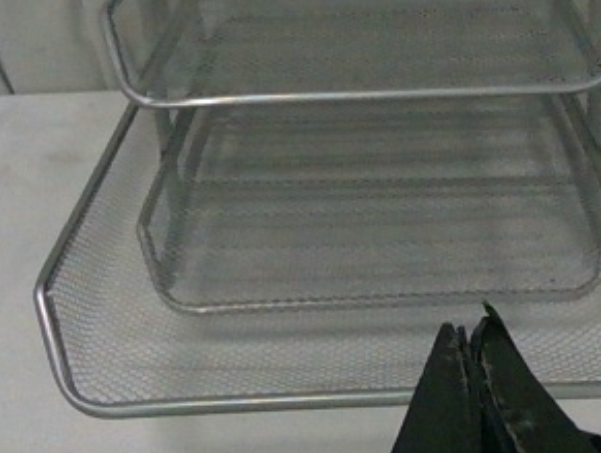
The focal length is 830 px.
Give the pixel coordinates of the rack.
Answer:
(366, 63)

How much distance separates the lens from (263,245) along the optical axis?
56.0 cm

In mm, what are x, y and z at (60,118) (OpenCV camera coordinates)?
(-205, -93, 719)

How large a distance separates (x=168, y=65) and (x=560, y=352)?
0.256 m

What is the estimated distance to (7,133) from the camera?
0.706 metres

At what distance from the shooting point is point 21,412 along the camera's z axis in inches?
18.07

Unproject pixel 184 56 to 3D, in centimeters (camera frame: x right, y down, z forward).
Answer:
(-6.9, -10.2, 49.5)

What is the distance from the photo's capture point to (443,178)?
0.601 m

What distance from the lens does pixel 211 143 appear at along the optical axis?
568mm

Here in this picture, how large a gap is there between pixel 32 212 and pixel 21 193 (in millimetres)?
29

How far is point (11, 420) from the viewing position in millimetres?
454

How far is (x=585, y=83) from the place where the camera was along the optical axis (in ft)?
1.190

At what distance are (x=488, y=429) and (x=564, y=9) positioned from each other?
16.84 inches

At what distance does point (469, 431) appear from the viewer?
7.9 centimetres
